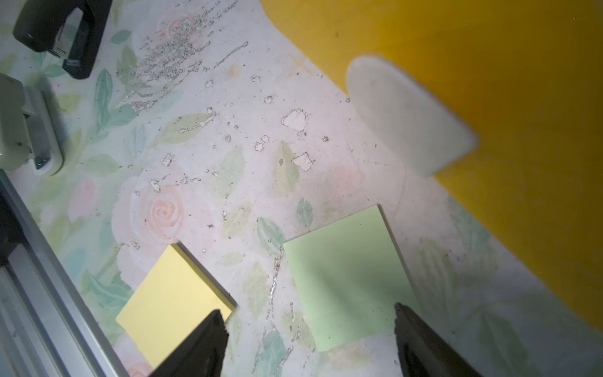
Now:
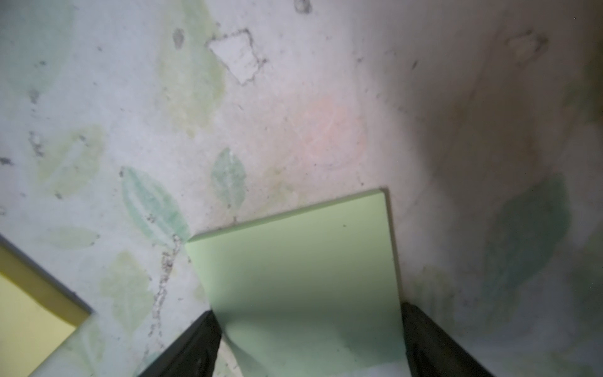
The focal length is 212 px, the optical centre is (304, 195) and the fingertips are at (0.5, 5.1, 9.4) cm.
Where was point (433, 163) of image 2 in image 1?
[400, 182]
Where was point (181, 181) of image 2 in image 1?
[283, 218]
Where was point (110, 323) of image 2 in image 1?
[245, 312]
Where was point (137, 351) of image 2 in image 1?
[259, 333]
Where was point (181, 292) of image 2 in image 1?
[284, 282]
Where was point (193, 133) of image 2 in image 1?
[287, 195]
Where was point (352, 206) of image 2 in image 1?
[364, 212]
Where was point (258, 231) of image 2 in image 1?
[321, 234]
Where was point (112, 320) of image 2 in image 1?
[247, 310]
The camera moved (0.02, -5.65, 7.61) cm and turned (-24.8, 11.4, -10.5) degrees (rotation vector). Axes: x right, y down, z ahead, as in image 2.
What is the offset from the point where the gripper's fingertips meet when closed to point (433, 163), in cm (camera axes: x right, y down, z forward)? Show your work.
Same point in image 1: (400, 182)
Lens distortion: small
Without the rotation = (400, 182) rotated by (24.8, -11.4, 10.5) degrees = (369, 102)
Shift in x = 369 − 433 = -64 px
Pixels from centre = 369 − 304 = 65 px
Depth = (focal length × move right − pixels from centre × move ahead) / shift = (212 × 0.02 − 65 × 7.61) / (-64) = (4.24 − 494.65) / (-64) = -490.41 / (-64) = 7.7 cm
Right of the camera = (x − centre x) × depth / focal length = (433 − 304) × 7.7 / 212 = 4.7 cm
Down from the camera = (y − centre y) × depth / focal length = (163 − 195) × 7.7 / 212 = -1.2 cm
From the fingertips = (right, down, depth) − fingertips = (4.7, -1.2, 7.7) − (0.5, 5.1, 9.4) = (4.2, -6.3, -1.7) cm
Between the fingers? no
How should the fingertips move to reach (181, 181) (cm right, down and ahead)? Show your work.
Same point in image 1: (283, 218)
Lens distortion: small, but non-square pixels can throw off triangulation
Estimated depth ≈ 8.0 cm
Right of the camera = (x − centre x) × depth / focal length = (181 − 304) × 8.0 / 212 = -4.6 cm
Down from the camera = (y − centre y) × depth / focal length = (181 − 195) × 8.0 / 212 = -0.5 cm
From the fingertips = (right, down, depth) − fingertips = (-4.6, -0.5, 8.0) − (0.5, 5.1, 9.4) = (-5.1, -5.6, -1.4) cm
Between the fingers? no
